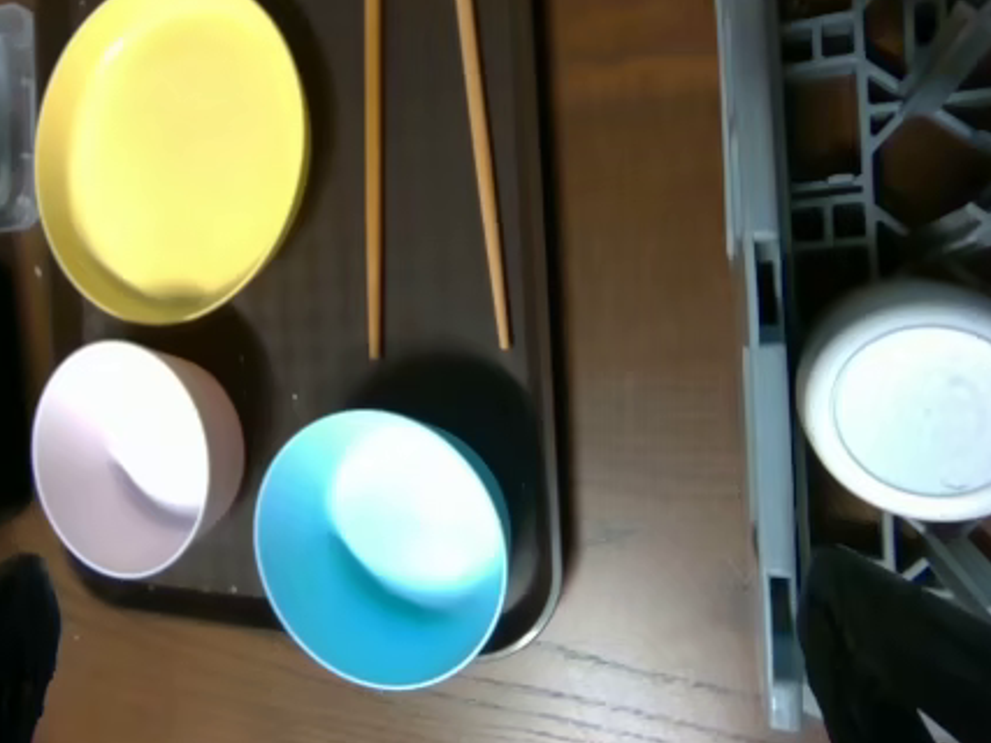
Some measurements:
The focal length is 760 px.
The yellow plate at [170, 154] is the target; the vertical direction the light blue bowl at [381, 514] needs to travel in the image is up.
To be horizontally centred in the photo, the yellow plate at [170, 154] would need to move right.
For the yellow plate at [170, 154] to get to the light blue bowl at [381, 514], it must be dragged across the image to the right.
